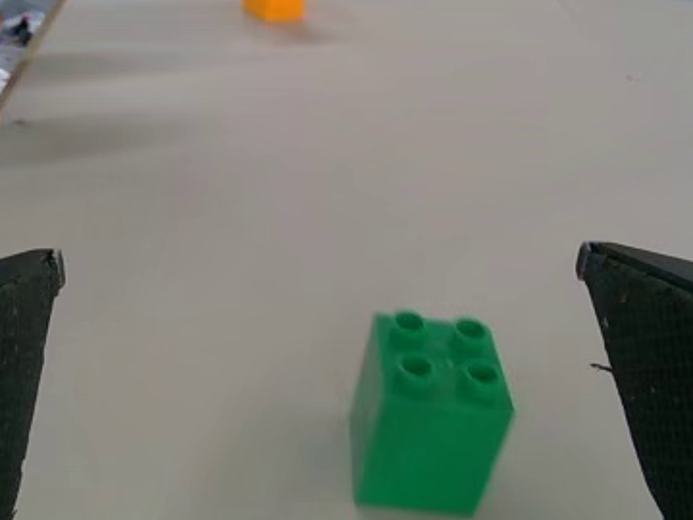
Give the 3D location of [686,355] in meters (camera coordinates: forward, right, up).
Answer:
(0.082, 0.035, -0.010)

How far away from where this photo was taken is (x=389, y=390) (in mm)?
178

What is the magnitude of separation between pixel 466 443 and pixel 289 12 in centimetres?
38.6

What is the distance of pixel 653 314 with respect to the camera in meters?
0.089

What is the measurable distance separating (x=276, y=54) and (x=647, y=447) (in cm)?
39.2

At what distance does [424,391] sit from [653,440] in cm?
9.0

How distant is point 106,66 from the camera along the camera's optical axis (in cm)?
39.3

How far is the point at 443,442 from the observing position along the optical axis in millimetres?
183

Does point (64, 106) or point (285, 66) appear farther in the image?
point (285, 66)

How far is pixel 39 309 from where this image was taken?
3.60 inches

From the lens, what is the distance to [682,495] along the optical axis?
0.083 metres

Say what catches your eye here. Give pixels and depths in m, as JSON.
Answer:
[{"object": "green cube", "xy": [432, 409], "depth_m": 0.177}]

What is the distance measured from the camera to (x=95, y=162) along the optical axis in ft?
1.016

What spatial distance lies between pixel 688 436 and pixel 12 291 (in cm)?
7.4

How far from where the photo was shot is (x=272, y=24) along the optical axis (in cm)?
49.2

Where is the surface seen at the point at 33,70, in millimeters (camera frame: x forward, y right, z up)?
(372, -160, 97)
